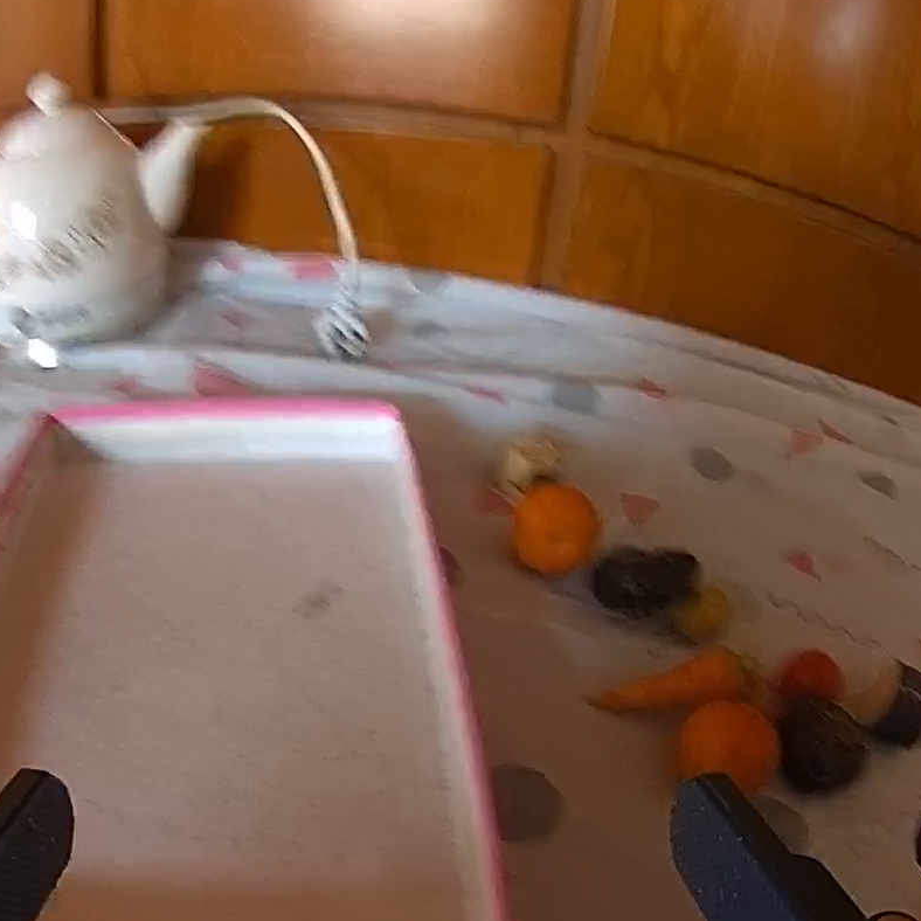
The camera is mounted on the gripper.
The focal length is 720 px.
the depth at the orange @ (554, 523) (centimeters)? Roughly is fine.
Looks like 30 centimeters.

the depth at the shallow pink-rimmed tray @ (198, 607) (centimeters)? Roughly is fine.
Looks like 28 centimeters.

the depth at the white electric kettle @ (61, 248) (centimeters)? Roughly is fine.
Looks like 41 centimeters.

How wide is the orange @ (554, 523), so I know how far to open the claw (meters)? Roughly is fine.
I'd put it at 0.04 meters.

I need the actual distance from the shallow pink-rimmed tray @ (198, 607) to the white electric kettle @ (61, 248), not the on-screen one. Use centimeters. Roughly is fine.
The distance is about 29 centimeters.

